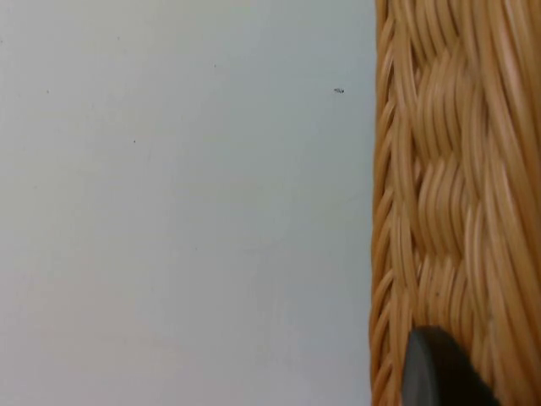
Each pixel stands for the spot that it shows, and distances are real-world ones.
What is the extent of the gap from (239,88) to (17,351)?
17.3cm

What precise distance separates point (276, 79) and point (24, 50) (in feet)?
0.44

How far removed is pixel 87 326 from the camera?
0.789 feet

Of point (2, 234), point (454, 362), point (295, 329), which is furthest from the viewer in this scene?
point (295, 329)

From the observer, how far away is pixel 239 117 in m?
0.29

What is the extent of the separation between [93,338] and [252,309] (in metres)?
0.08

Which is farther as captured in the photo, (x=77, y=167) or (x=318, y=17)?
(x=318, y=17)

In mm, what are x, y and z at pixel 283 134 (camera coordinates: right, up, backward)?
(6, 46, -304)

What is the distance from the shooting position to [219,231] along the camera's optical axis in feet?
0.91

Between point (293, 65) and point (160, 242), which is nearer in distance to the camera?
point (160, 242)

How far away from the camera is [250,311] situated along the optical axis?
280mm

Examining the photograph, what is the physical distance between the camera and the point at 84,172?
0.25 meters

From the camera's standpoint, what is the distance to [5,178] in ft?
0.76

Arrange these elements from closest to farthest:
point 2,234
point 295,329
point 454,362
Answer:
point 454,362
point 2,234
point 295,329

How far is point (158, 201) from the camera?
26.4cm

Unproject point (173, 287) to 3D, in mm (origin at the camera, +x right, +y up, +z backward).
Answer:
(-50, -38, -262)

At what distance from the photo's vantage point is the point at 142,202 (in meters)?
0.26

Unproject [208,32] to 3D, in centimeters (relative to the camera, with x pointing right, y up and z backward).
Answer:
(-3.6, 10.0, -29.0)

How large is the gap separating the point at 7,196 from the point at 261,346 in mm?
145

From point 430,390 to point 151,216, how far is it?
191 mm

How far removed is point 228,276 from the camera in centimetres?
27.6

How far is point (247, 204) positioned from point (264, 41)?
0.10m
